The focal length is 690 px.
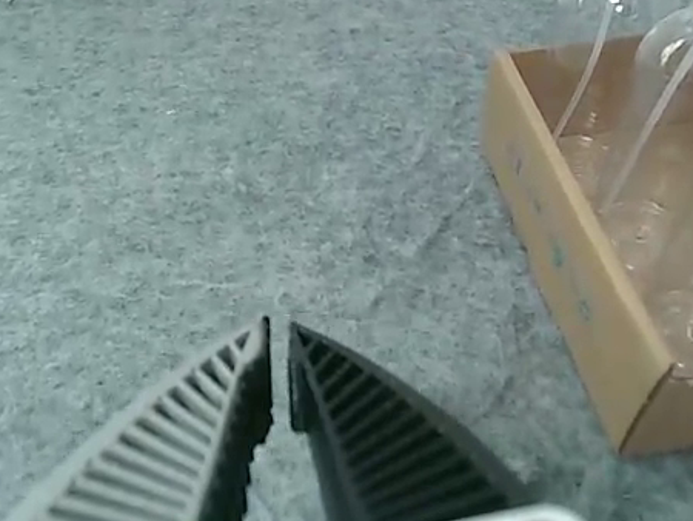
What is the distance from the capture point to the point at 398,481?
0.090m

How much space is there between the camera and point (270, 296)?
0.273m

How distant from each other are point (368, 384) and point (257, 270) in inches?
7.03

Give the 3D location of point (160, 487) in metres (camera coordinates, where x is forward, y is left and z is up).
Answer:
(0.089, 0.023, -0.028)

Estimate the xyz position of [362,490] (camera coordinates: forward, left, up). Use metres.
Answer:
(0.088, -0.002, -0.029)

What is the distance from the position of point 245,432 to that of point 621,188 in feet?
0.736

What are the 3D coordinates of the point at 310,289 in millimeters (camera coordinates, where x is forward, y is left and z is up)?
(275, 14, -11)

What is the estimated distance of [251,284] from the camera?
27.7cm

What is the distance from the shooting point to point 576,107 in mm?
303

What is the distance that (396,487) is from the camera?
8.8 centimetres

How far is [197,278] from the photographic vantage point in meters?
0.280

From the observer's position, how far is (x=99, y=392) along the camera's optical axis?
252 mm

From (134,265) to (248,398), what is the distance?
0.621ft

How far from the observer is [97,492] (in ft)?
0.285

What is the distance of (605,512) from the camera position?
8.78 inches
